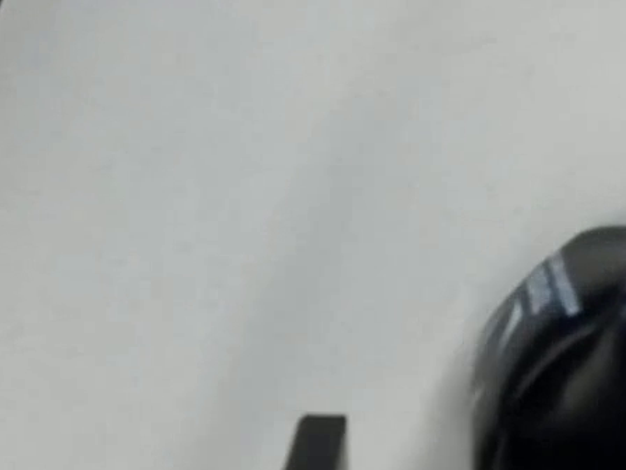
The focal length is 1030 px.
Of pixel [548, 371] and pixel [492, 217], pixel [492, 217] is lower.
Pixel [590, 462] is 4.7 cm above the table.
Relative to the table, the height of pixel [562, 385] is 4.5 cm.
